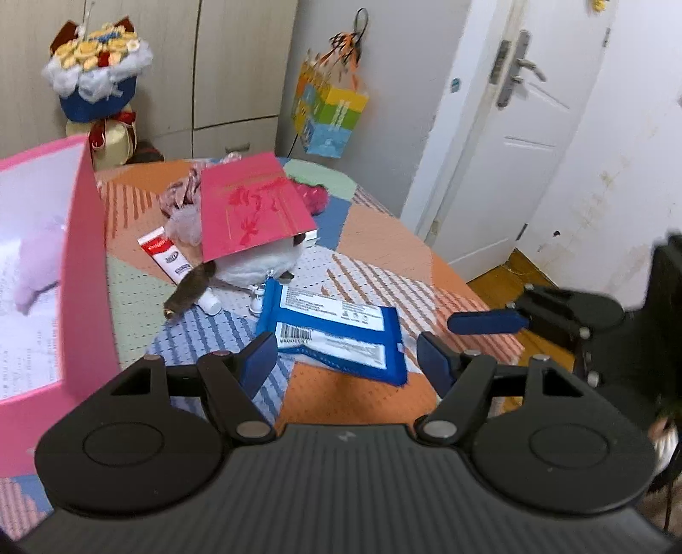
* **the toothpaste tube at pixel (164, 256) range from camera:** 0.276 m
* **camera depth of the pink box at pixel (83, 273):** 0.160 m
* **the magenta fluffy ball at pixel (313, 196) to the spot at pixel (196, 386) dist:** 0.315 m
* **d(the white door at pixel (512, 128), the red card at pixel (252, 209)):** 0.808 m
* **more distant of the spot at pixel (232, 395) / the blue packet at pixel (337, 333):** the blue packet at pixel (337, 333)
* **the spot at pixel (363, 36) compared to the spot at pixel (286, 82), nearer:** the spot at pixel (363, 36)
